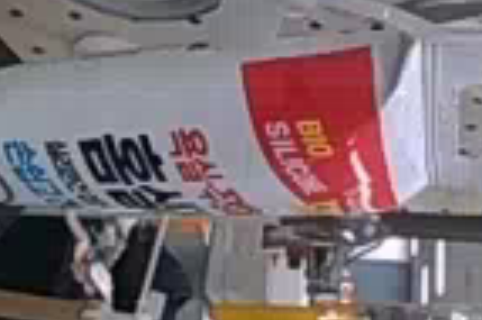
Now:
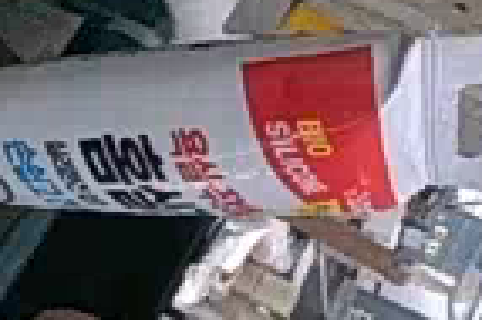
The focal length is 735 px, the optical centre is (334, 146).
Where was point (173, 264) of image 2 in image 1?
out of view
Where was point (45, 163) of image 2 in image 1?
on the gripper
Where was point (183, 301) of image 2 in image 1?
out of view
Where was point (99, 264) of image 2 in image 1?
out of view
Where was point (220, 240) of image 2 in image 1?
out of view
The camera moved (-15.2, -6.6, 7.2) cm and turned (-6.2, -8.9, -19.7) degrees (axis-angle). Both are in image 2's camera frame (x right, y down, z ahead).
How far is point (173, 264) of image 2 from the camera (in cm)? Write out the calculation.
In image 1: out of view, so can't triangulate
Depth: about 124.3 cm
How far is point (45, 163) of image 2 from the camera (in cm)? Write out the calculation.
In image 1: it moves with the camera, so can't triangulate
Depth: about 10.1 cm
